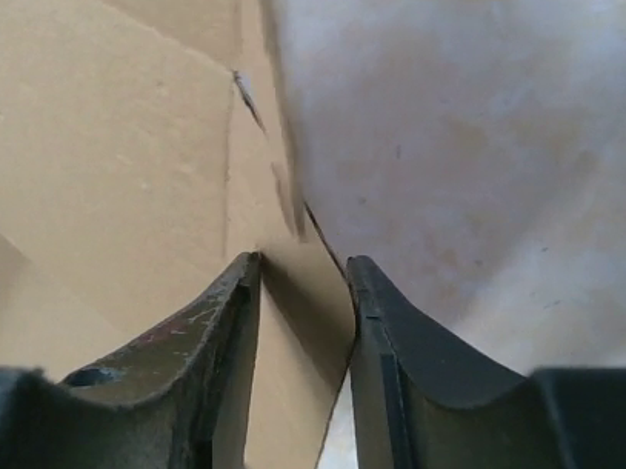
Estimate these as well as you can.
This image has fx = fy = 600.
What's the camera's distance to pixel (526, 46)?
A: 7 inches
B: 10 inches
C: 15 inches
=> B
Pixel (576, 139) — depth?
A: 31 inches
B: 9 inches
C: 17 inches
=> B
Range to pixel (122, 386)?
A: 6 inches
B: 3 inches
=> B
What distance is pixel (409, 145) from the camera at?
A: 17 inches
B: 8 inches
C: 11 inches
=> C
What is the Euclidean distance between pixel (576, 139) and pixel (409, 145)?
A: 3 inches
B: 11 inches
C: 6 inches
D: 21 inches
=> A
